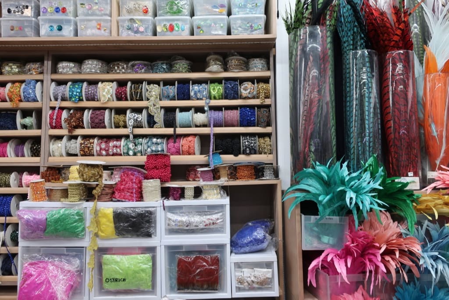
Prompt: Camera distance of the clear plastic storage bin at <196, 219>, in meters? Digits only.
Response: 1.80

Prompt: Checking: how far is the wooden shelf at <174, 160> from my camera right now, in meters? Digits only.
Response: 1.96

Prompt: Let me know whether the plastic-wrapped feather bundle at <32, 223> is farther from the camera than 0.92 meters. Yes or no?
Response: Yes

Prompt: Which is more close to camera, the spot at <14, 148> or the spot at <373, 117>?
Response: spot at <373, 117>

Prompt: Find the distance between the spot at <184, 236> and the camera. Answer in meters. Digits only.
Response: 1.79

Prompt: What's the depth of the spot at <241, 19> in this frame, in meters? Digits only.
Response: 1.95

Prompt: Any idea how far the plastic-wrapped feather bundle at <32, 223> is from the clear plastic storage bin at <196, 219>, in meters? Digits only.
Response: 0.81

